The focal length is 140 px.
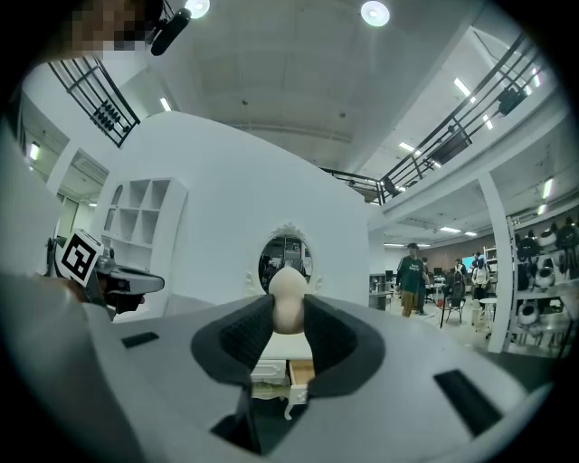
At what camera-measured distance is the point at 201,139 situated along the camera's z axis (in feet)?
4.479

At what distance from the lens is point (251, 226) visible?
1.164 metres

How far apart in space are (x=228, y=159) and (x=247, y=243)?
951mm

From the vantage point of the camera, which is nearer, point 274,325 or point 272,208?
point 274,325

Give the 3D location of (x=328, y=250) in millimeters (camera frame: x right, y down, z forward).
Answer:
(357, 178, 1182)

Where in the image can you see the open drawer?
[301, 369]

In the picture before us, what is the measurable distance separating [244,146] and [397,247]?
6.256m

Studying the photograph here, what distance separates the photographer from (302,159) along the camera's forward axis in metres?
1.403

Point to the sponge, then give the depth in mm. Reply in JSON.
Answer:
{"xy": [288, 297], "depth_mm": 111}

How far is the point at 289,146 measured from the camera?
15.840 feet

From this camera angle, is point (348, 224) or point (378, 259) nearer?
point (348, 224)

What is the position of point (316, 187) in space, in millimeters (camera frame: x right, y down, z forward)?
(274, -427, 1321)

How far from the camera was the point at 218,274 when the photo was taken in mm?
1054

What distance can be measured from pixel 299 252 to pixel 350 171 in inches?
204.22

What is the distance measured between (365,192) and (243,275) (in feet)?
12.144

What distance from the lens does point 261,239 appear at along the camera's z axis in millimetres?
1146

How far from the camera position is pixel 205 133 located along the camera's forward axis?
1393mm

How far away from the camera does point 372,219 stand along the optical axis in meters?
3.336

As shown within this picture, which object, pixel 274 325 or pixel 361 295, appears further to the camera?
pixel 361 295
